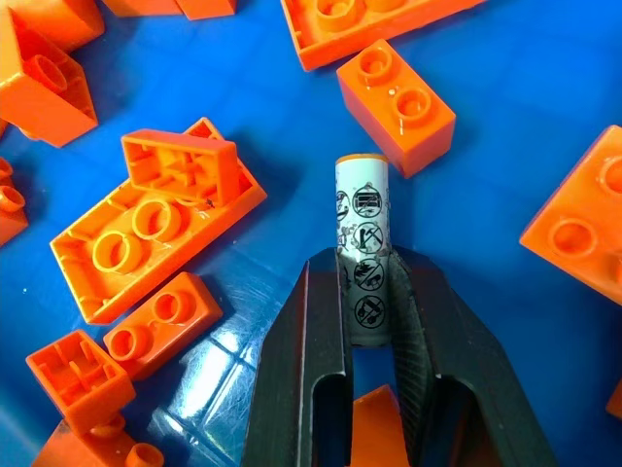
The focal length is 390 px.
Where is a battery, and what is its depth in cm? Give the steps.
Location: (362, 256)
Edge pixels: (360, 155), (366, 346)
Size in the image = √((366 - 360)² + (346 - 155)²) = 191 px
Actual size ≈ 4.6 cm
Depth = focal length · actual size / size in the image = 390 · 4.6 / 191 = 9.4 cm
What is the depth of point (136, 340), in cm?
10.2
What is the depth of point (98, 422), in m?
0.098
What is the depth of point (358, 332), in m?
0.090
